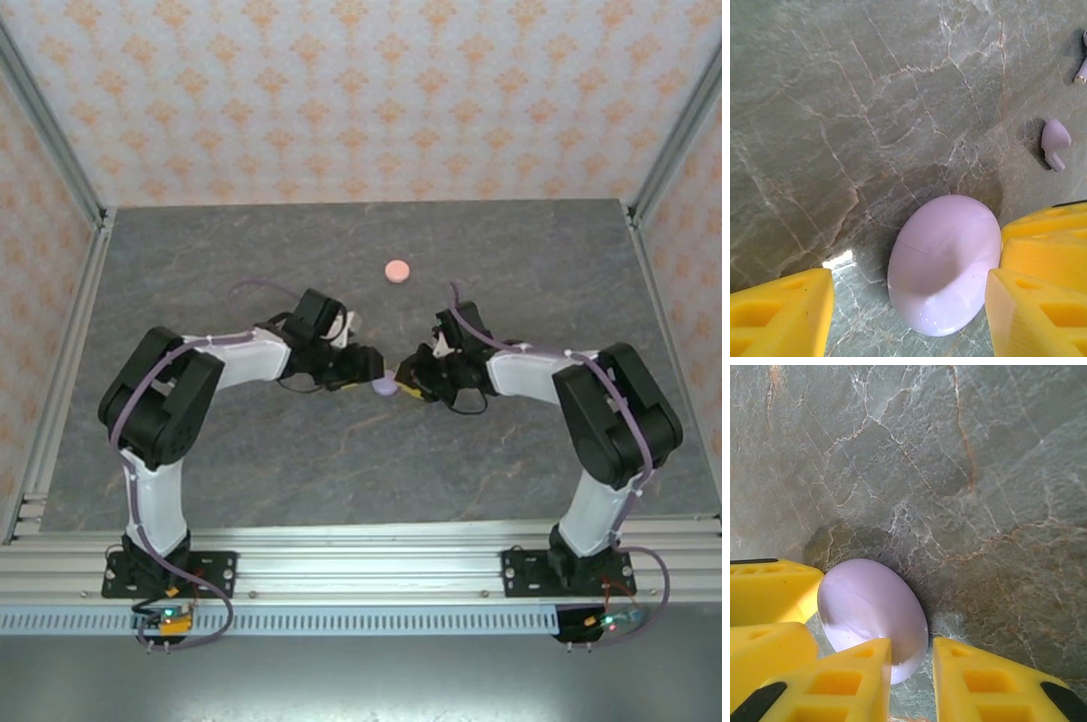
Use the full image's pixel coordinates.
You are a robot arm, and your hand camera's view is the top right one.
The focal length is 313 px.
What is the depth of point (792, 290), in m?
0.073
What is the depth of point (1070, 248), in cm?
9.7
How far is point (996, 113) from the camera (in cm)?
13.4
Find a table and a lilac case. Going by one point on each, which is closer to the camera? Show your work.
Table: pixel (774, 95), depth ~ 7.6 cm
Lilac case: pixel (944, 263), depth ~ 9.7 cm
Compare the depths: 7.6 < 9.7
Closer: table
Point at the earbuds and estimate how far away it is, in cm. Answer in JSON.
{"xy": [1055, 143], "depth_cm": 15.4}
